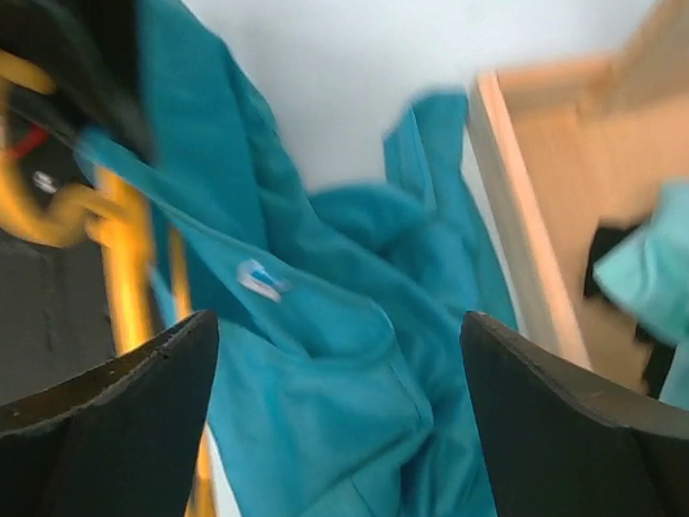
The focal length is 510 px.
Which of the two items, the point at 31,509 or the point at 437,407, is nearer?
the point at 31,509

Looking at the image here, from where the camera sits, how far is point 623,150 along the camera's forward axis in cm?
42.7

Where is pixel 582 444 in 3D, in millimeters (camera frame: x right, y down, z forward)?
(36, 28, 75)

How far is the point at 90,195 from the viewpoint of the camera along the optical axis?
7.87 inches

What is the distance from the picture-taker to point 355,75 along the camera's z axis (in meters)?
0.455

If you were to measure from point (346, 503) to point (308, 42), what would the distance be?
38.2cm

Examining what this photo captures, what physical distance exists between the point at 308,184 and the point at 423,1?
0.214 meters

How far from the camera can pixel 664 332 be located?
339mm

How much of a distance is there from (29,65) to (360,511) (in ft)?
0.881

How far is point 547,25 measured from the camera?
1.539 feet

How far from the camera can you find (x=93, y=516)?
76 millimetres

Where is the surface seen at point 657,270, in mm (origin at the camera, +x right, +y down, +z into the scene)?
(205, 8, 331)

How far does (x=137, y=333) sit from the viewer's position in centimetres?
20.1

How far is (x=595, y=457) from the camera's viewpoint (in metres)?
0.071

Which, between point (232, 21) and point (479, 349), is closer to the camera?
point (479, 349)

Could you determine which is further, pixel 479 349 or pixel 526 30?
pixel 526 30

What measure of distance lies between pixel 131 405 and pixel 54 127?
15.7cm
